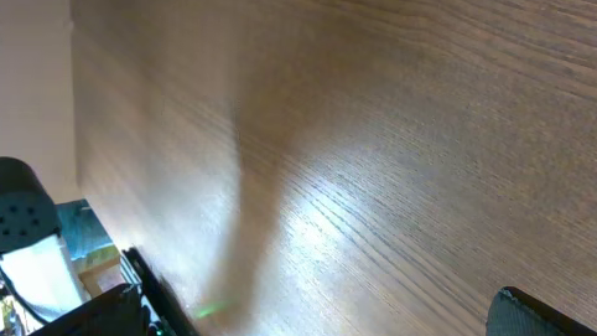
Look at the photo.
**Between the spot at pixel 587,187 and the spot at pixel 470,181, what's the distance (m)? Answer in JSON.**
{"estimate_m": 0.063}

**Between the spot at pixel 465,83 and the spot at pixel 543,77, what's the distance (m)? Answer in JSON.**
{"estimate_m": 0.044}

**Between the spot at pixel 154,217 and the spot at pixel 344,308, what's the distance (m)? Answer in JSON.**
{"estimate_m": 0.405}

